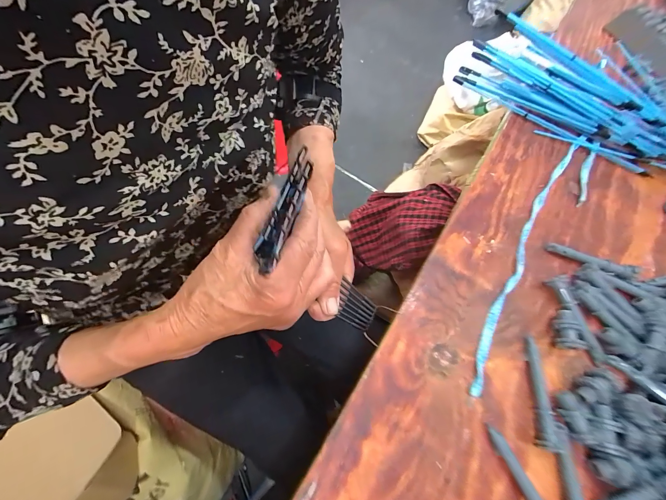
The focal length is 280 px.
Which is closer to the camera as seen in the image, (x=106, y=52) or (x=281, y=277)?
(x=106, y=52)

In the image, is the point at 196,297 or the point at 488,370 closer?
the point at 196,297

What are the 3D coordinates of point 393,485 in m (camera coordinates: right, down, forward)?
(0.050, 0.193, 0.230)

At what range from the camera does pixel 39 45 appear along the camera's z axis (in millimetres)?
103

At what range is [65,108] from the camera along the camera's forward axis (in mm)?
119

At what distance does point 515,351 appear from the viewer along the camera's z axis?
282mm

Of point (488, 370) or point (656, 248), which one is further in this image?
point (656, 248)

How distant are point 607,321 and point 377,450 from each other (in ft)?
0.93

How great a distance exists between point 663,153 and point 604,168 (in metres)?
0.08

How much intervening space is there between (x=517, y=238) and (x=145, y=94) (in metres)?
0.38

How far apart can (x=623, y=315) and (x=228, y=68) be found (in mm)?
440

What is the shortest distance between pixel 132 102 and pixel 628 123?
0.61 meters

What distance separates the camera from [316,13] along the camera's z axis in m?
0.25

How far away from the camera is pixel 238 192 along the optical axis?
0.802 ft

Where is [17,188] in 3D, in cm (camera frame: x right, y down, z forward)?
(-14.0, -2.7, 12.4)

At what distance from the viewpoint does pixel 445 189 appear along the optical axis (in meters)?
0.68

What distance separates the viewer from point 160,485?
495 mm

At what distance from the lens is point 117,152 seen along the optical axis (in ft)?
0.47

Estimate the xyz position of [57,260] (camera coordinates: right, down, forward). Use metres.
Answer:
(-0.163, 0.006, 0.166)

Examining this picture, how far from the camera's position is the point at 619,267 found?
1.063 ft

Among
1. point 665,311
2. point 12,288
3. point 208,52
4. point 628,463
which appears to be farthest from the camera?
point 665,311

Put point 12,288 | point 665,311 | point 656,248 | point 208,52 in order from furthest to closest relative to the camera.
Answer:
point 656,248, point 665,311, point 12,288, point 208,52

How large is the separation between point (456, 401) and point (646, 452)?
0.17 meters
